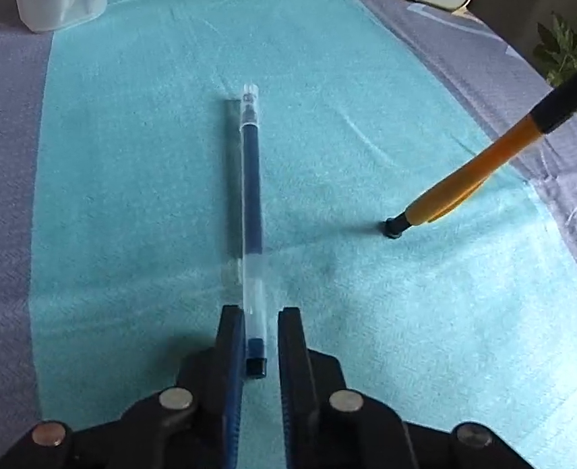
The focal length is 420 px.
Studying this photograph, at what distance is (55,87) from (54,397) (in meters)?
0.167

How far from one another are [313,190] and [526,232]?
0.114 m

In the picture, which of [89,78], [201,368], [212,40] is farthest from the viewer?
[212,40]

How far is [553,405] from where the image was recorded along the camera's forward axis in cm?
13.7

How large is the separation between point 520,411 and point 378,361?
6.5cm

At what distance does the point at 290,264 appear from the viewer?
6.10 inches

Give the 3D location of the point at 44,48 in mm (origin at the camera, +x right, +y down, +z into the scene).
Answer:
(-157, -119, 214)

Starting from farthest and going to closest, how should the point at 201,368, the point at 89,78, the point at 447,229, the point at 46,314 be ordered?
1. the point at 89,78
2. the point at 447,229
3. the point at 46,314
4. the point at 201,368

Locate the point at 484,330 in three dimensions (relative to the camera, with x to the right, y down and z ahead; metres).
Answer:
(0.080, 0.040, 0.153)

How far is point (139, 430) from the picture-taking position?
0.217 feet

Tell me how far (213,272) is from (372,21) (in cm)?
25.8

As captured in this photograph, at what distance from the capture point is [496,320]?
15.6cm

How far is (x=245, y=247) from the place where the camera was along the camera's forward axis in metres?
0.156

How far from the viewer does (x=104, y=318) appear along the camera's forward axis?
0.128 metres

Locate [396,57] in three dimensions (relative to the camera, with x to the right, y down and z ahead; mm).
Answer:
(78, -125, 269)

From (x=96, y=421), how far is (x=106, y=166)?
0.108 metres

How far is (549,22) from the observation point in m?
0.634

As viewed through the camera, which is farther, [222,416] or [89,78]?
[89,78]

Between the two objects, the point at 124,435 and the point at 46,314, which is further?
the point at 46,314

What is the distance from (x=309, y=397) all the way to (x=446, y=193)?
0.092m

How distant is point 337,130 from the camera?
0.208 m

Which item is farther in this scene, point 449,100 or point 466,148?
point 449,100

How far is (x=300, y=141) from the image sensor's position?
197mm
